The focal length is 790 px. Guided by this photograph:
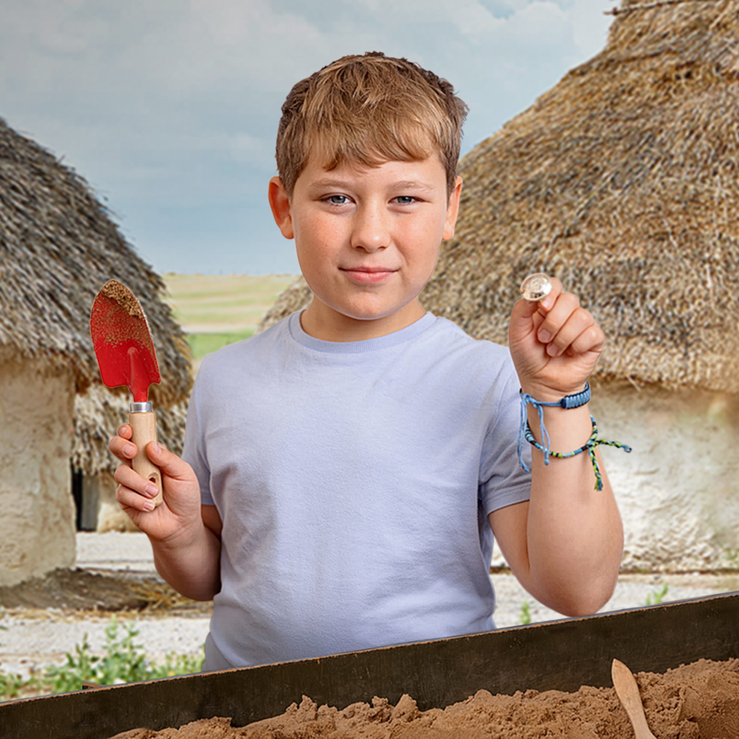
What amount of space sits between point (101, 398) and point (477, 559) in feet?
9.57

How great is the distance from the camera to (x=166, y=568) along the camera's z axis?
80 centimetres

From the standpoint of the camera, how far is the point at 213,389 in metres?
0.83

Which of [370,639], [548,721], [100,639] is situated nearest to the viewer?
[548,721]

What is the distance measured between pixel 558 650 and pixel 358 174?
0.42 meters

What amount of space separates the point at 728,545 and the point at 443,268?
1765mm

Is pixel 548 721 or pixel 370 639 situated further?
pixel 370 639

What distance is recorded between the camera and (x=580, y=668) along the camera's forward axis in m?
0.62

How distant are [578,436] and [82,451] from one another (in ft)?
10.1

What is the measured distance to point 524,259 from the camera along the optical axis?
356cm

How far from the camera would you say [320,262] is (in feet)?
2.32

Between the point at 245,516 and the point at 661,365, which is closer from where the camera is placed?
the point at 245,516

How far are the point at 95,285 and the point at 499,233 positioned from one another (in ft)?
5.76

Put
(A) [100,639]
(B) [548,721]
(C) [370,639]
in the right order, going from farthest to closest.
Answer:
(A) [100,639] > (C) [370,639] > (B) [548,721]

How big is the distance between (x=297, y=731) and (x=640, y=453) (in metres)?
3.26

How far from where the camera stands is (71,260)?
121 inches

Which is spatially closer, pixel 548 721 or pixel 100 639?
pixel 548 721

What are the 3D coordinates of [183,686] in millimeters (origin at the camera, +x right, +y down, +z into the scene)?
(-132, 224, 562)

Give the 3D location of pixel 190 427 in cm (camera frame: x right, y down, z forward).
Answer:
(-19, 6, 86)

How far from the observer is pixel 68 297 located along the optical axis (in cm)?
300

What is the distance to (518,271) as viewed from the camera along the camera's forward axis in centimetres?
358

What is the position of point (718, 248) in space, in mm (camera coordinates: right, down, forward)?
(1480, -512, 3375)

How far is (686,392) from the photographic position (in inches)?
138
